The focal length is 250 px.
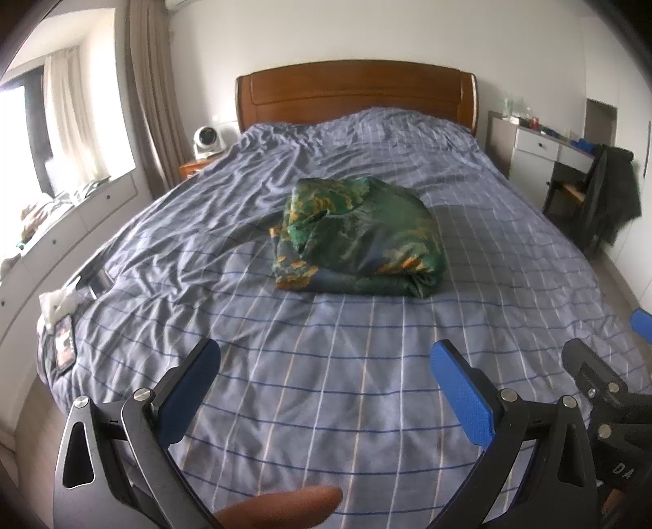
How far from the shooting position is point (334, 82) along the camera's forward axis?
1.399 meters

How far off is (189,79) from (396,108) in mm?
1776

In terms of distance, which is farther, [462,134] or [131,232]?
[462,134]

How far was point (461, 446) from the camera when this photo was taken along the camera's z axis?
0.614ft

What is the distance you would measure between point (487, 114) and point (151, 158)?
9.075 ft

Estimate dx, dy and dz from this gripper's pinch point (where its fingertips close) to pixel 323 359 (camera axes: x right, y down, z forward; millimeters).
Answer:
(-1, 71, 168)

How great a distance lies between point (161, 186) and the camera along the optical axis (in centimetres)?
176.4

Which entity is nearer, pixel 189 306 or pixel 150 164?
pixel 189 306

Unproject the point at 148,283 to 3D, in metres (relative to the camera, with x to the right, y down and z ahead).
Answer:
(-0.350, 0.021, 0.417)

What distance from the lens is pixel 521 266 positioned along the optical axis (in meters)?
0.402

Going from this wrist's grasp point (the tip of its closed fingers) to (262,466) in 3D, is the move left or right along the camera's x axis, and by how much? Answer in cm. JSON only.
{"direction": "left", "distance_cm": 6.3}

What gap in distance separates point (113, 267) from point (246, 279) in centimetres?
41.0

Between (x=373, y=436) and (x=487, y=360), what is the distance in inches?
6.77

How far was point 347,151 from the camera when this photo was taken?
1.132 meters

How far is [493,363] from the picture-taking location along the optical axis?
10.09 inches

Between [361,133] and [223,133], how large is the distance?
1284 millimetres

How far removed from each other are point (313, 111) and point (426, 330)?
5.659 feet

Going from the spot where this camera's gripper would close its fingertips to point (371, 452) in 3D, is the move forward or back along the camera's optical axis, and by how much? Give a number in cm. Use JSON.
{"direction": "forward", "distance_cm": 7.3}

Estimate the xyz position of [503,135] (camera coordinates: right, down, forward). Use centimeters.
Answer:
(128.5, -99.7, 128.9)

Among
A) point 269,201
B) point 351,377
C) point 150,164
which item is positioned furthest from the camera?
point 150,164

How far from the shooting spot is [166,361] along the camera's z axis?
0.295 metres

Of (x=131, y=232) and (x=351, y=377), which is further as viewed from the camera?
(x=131, y=232)

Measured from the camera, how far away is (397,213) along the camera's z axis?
1.250 feet

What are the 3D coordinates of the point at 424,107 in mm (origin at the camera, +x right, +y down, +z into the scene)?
(694, -1161, 1396)

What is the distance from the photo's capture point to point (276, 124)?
1.451 metres

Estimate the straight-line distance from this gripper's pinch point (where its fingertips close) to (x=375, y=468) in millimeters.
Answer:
172

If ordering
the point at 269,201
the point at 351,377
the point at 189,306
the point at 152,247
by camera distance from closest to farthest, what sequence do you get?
1. the point at 351,377
2. the point at 189,306
3. the point at 152,247
4. the point at 269,201
